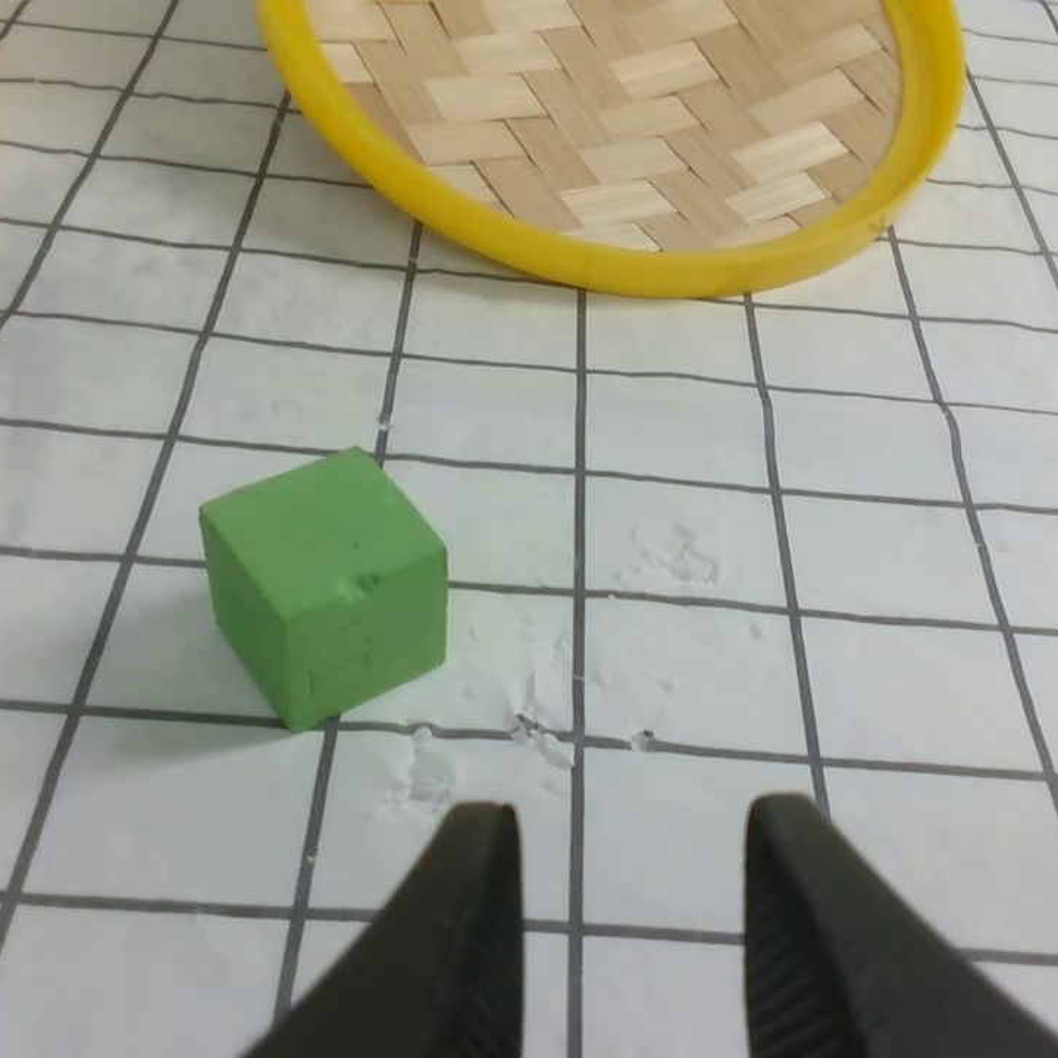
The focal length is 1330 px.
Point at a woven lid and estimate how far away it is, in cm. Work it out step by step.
Position in the image: (657, 122)
Edges: (379, 125), (895, 125)
Apparent size = 895 - 379 = 516 px
Actual size ≈ 15.4 cm
Depth = focal length * actual size / apparent size = 1330 * 15.4 / 516 = 39.7 cm
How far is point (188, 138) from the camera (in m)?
0.400
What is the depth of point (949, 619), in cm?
29.5
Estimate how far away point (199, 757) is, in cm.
24.9
